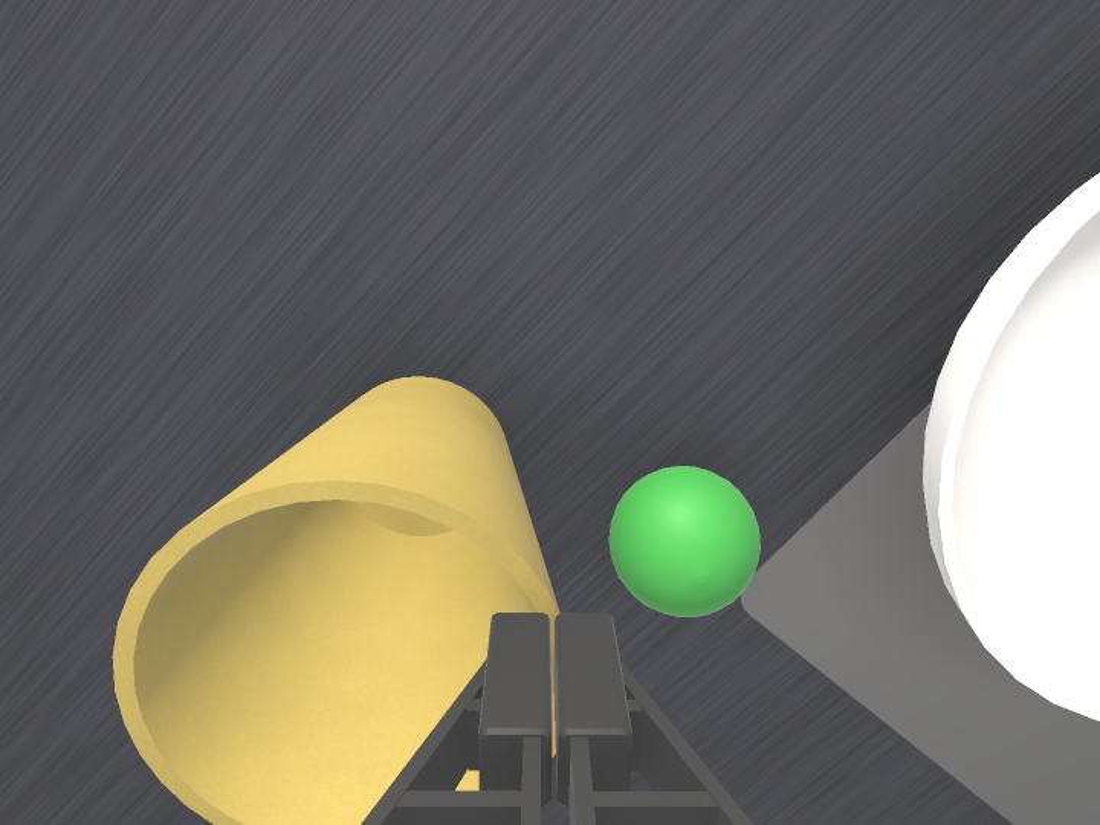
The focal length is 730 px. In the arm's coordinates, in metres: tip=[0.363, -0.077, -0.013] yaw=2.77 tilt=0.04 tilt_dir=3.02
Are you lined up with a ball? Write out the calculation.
Ball: pixel (685, 541)
Where the gripper would land: (551, 636)
Gap right in the picture ~ 0.036 m
Gap up in the picture ~ -0.016 m (measured parallel to the ground, though from here the point appears above the landing spot)
Picture right, in the arm's axes = (cos(yaw), sin(yaw)) = (cos(2.77), sin(2.77)) = (-0.932, 0.363)
Picture up, in the arm's axes = (-sin(yaw), cos(yaw)) = (-0.363, -0.932)
Move = gap right * picture right + gap up * picture up = 0.036 * (-0.932, 0.363) + (-0.016) * (-0.363, -0.932) = (-0.028, 0.028) m
Goal = tip + move = (0.363, -0.077) + (-0.028, 0.028) = (0.335, -0.049) m
Length of the move = sqrt((-0.028)**2 + 0.028**2) = 0.040 m
Lined up (within 0.02 m)? 0.040 >= 0.02, so no
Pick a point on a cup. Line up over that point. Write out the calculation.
Cup: pixel (330, 611)
Where the gripper would land: (551, 636)
Gap right in the picture ~ -0.049 m
Gap up in the picture ~ -0.030 m (measured parallel to the ground, though from here the point appears above the landing spot)
Picture right, in the arm's axes = (cos(yaw), sin(yaw)) = (cos(2.77), sin(2.77)) = (-0.932, 0.363)
Picture up, in the arm's axes = (-sin(yaw), cos(yaw)) = (-0.363, -0.932)
Move = gap right * picture right + gap up * picture up = -0.049 * (-0.932, 0.363) + (-0.030) * (-0.363, -0.932) = (0.057, 0.010) m
Goal = tip + move = (0.363, -0.077) + (0.057, 0.010) = (0.420, -0.067) m
Length of the move = sqrt(0.057**2 + 0.010**2) = 0.058 m
Already lined up (within 0.02 m)? 0.058 >= 0.02, so no
